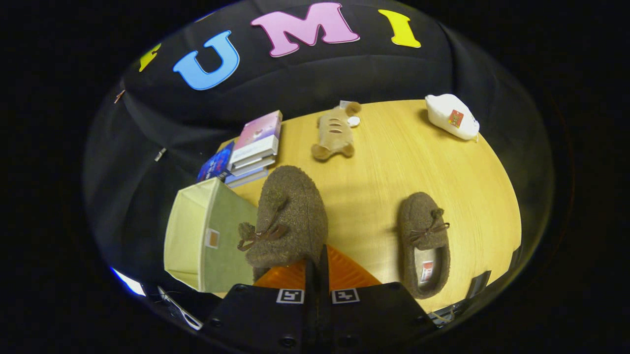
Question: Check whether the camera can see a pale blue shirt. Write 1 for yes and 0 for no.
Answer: 0

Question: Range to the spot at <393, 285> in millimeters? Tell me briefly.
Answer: Looks like 63 millimeters.

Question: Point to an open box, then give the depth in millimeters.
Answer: <197, 236>, 363 millimeters

